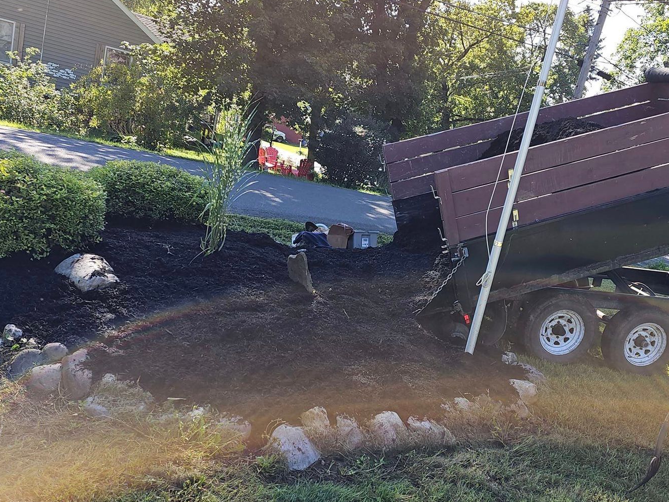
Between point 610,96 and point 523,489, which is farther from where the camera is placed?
point 610,96

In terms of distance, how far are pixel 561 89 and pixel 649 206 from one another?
28.0 metres

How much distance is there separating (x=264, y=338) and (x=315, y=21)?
50.0 feet

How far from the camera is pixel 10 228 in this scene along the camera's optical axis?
474 cm

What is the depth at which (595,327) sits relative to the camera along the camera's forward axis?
5551mm

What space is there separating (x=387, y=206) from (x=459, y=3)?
12.0m

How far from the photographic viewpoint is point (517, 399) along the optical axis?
4543 mm

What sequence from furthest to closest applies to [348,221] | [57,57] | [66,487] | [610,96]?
[57,57], [348,221], [610,96], [66,487]

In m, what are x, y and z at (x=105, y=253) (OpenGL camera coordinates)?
(-1.94, -0.03, -5.22)

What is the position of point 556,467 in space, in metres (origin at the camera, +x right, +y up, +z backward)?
(1.49, -1.45, -3.87)

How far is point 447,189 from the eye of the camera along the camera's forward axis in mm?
4790

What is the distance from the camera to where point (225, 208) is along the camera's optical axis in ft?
18.7

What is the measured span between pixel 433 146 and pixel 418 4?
49.6 feet

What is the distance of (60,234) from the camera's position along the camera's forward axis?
16.3 feet

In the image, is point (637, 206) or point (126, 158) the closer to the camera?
point (637, 206)

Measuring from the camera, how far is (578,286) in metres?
5.91

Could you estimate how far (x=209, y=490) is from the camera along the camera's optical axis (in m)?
3.14

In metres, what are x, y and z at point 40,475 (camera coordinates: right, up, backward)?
(-1.47, -1.13, -3.04)

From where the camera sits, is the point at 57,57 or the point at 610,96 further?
the point at 57,57

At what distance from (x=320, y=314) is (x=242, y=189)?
639cm

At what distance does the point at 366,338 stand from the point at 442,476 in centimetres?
138

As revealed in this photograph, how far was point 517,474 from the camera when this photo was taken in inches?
147

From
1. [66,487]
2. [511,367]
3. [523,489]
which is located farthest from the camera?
[511,367]
